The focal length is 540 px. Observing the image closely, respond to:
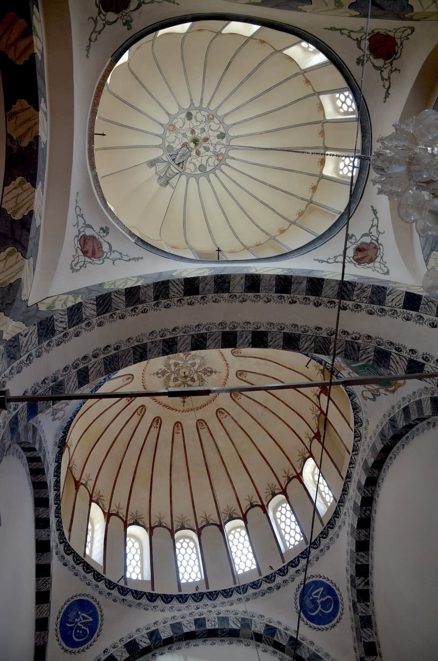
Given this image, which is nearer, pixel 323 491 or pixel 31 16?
pixel 31 16

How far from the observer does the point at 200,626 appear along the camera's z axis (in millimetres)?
9078

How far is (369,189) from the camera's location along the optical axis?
6863 millimetres

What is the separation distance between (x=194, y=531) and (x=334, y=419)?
357cm

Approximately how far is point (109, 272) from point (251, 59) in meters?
3.78

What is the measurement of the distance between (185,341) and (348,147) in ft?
11.3

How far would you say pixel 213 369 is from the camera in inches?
401

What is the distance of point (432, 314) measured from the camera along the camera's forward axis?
20.6 feet

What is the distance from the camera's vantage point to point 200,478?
1070 centimetres

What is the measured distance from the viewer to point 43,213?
5922 mm

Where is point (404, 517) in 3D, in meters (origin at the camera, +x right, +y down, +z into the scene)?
(2.81, 2.83, 8.22)

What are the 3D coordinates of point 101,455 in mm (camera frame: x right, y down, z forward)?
(-2183, 2321, 10031)

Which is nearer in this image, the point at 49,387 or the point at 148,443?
the point at 49,387

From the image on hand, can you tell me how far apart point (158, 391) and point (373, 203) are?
4250 millimetres

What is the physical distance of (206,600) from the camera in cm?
937

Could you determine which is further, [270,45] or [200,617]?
[200,617]

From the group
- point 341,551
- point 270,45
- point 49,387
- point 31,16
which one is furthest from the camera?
point 341,551

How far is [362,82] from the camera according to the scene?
18.4 feet

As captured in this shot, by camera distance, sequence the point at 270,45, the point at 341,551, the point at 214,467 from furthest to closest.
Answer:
1. the point at 214,467
2. the point at 341,551
3. the point at 270,45

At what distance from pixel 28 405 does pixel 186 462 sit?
5.33m

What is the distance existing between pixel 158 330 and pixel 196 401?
4018mm

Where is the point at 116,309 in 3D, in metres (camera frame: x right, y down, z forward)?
(-1.21, -0.25, 6.39)

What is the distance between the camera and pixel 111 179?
7980mm
